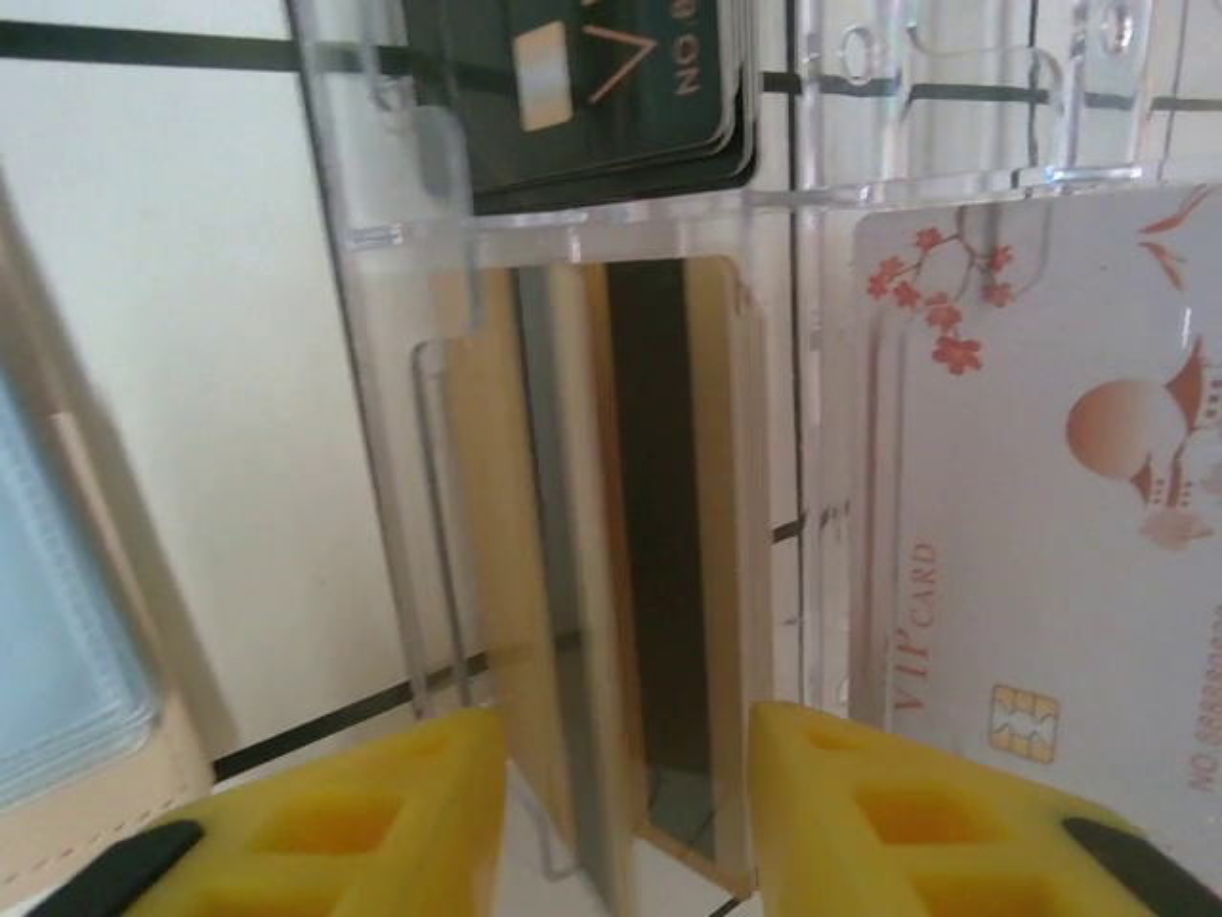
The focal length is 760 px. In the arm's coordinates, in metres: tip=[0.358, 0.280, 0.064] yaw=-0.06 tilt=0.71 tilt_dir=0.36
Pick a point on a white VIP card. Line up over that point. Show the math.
White VIP card: pixel (1045, 495)
Spot straight below the gripper: (468, 637)
Offset right in the picture: about 0.051 m
Offset up in the picture: about 0.028 m
Picture right, in the arm's axes = (cos(yaw), sin(yaw)) = (cos(-0.06), sin(-0.06)) = (0.998, -0.060)
Picture up, in the arm's axes = (-sin(yaw), cos(yaw)) = (0.060, 0.998)
Move = offset right * picture right + offset up * picture up = 0.051 * (0.998, -0.060) + 0.028 * (0.060, 0.998) = (0.053, 0.025) m
New position = tip + move = (0.358, 0.280) + (0.053, 0.025) = (0.411, 0.305) m
Distance to move = sqrt(0.053^2 + 0.025^2) = 0.059 m
Lined up to begin with (within 0.02 m)? 0.059 >= 0.02, so no
